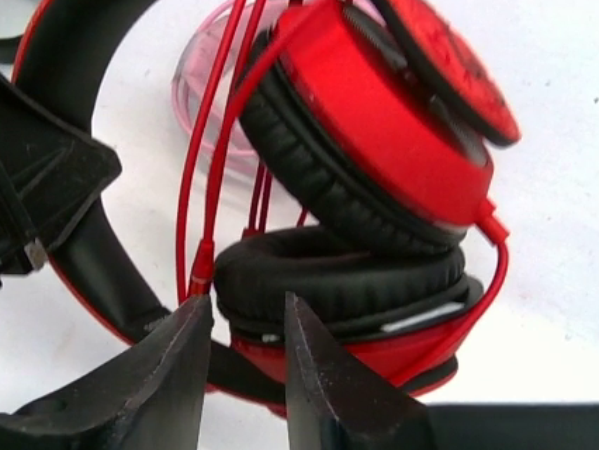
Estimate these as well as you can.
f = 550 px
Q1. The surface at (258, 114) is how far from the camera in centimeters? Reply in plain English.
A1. Close to 15.2 centimeters.

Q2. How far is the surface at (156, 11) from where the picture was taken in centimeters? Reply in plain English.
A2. Close to 55.0 centimeters.

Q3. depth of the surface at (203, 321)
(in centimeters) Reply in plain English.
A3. Depth: 13.0 centimeters.

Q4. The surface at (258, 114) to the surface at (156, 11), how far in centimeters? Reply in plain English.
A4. They're about 45.7 centimeters apart.

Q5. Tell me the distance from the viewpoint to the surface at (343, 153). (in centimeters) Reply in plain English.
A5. Close to 14.6 centimeters.

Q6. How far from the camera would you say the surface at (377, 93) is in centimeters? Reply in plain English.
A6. 14.5 centimeters or so.

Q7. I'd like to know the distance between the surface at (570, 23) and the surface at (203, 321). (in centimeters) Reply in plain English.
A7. About 50.4 centimeters, straight-line.

